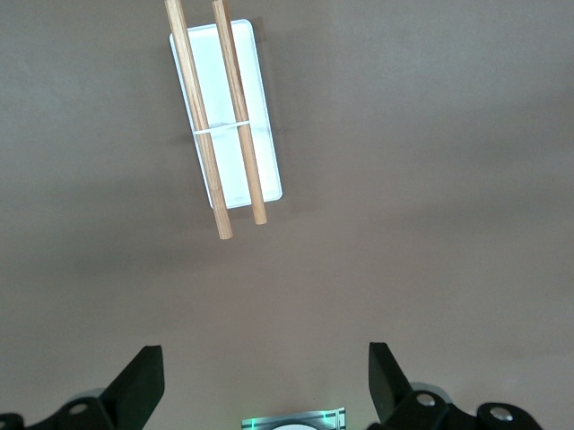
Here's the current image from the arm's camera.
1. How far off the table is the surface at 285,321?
About 0.000 metres
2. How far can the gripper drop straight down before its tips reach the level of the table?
About 0.362 metres
